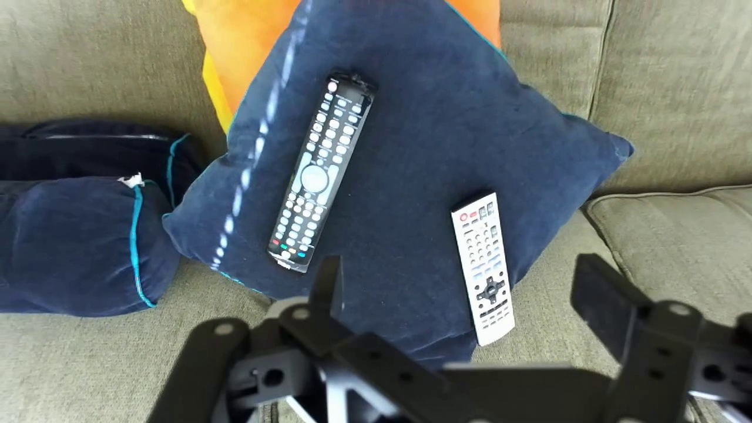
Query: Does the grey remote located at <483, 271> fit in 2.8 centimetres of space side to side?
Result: nope
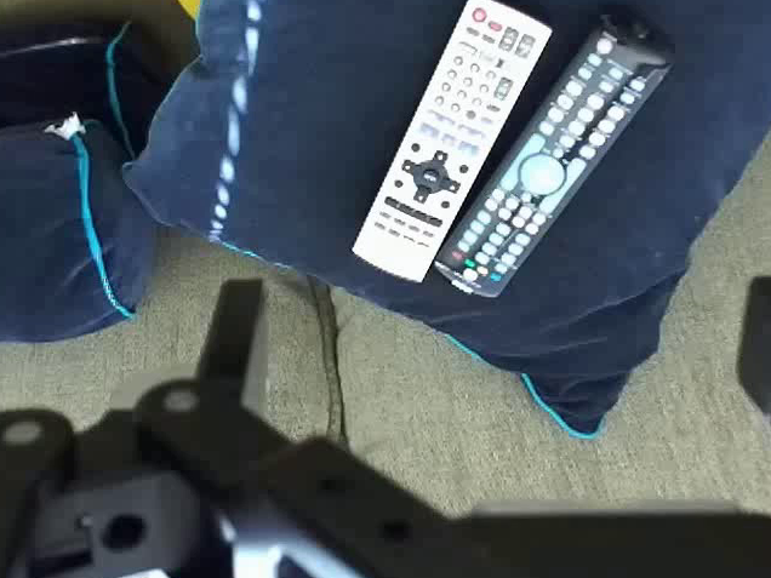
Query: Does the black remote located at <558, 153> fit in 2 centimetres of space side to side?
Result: nope
